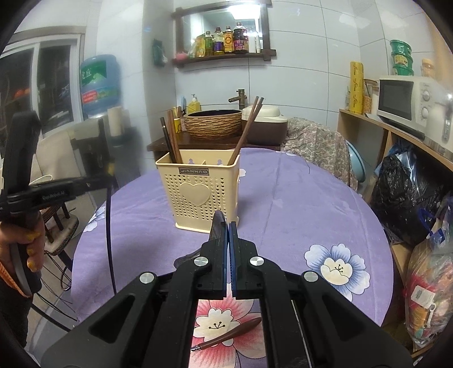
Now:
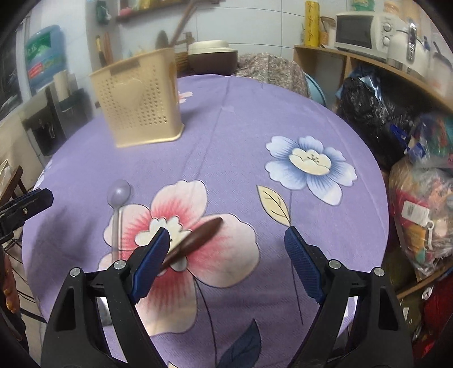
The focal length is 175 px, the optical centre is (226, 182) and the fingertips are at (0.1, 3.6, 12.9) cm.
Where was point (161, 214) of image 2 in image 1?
[218, 306]
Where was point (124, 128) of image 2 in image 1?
[187, 216]
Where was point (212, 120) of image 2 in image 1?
[264, 217]
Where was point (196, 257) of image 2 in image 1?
[240, 339]
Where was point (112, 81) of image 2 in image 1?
[180, 178]
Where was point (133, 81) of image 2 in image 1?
[201, 186]
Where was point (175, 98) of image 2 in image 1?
[235, 199]
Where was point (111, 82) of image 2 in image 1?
[179, 179]
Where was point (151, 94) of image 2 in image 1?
[216, 199]
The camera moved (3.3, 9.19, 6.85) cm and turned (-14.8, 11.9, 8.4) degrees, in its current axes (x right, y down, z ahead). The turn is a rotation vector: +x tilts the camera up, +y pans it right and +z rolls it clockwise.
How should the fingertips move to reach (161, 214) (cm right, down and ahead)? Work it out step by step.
In image 1: (218, 306)
Lens distortion: too large to triangulate
Depth ≈ 17.6 cm
Right of the camera ≈ -7.0 cm
Down from the camera ≈ 3.5 cm
From the fingertips = (right, down, depth) − fingertips = (-7.0, 3.5, 17.6) − (0.1, 3.6, 12.9) = (-7.1, -0.1, 4.7) cm
Between the fingers? no
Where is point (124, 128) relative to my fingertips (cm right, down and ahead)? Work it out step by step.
In image 1: (187, 216)
Lens distortion: too large to triangulate
Depth ≈ 25.6 cm
Right of the camera ≈ -17.8 cm
Down from the camera ≈ -9.4 cm
From the fingertips = (right, down, depth) − fingertips = (-17.8, -9.4, 25.6) − (0.1, 3.6, 12.9) = (-17.9, -13.0, 12.7) cm
Between the fingers? no
